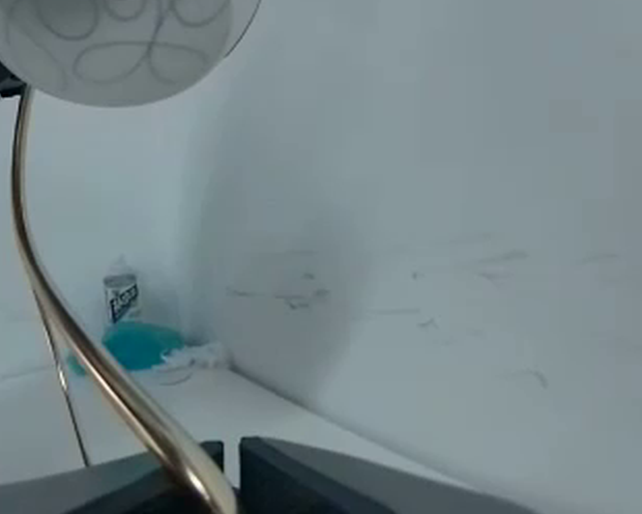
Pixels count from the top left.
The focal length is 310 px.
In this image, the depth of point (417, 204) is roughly 26cm.
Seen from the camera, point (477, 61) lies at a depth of 21cm.
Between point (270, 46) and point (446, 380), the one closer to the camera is point (446, 380).
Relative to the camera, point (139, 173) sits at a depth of 57cm.
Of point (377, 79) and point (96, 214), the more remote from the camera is point (96, 214).
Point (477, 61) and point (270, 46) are 24cm apart.
